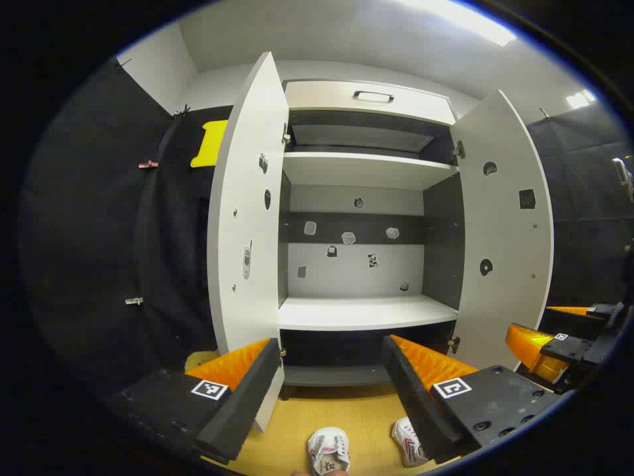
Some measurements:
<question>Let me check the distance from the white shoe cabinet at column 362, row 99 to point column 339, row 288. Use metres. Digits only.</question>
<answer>0.684</answer>
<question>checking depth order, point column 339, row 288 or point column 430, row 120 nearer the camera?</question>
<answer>point column 430, row 120</answer>
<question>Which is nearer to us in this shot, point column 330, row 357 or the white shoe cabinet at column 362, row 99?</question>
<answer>white shoe cabinet at column 362, row 99</answer>
